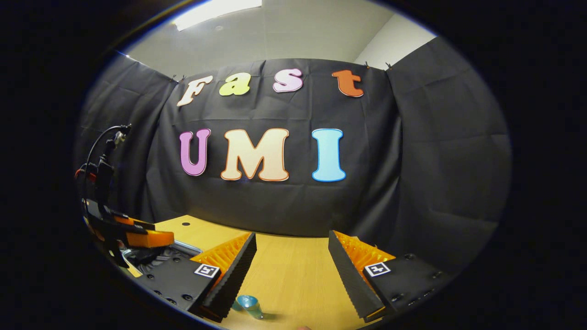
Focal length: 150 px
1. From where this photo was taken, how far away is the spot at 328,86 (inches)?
approx. 32.4 inches
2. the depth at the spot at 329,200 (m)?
approx. 0.756 metres
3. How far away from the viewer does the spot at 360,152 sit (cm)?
approx. 76.6 centimetres
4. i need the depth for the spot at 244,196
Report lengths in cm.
approx. 77.2 centimetres
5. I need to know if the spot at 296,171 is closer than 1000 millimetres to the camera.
yes
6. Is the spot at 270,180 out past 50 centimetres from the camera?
yes
